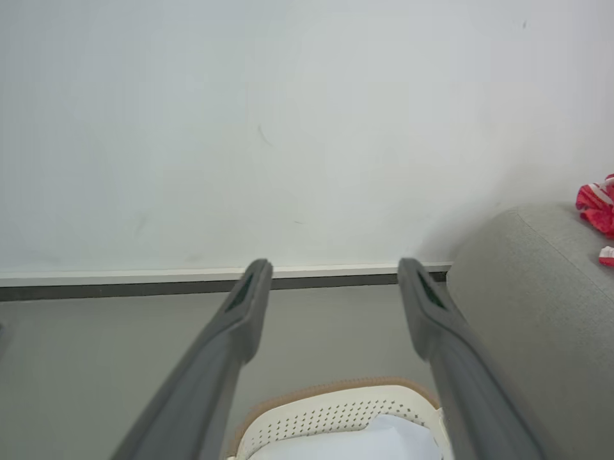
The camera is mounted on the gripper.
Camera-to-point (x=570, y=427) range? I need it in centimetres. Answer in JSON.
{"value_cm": 39.2}
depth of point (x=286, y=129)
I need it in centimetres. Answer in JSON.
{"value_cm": 53.1}
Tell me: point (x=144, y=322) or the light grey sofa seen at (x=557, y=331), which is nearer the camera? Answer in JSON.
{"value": "light grey sofa seen at (x=557, y=331)"}
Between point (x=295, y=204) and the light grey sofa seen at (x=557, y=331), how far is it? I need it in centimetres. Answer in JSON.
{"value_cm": 48.5}
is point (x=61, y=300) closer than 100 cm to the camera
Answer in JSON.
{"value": true}
